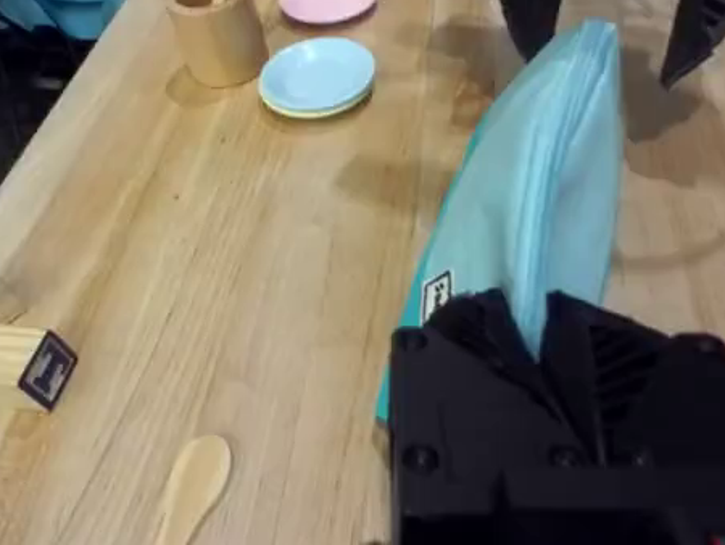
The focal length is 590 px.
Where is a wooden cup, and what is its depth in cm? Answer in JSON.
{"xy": [218, 29], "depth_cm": 38.7}
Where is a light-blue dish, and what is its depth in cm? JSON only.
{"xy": [318, 71], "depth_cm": 40.8}
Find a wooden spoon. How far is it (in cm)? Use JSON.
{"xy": [200, 471], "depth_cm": 25.0}
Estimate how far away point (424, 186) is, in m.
0.346
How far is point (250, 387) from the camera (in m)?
0.276
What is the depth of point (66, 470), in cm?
25.9
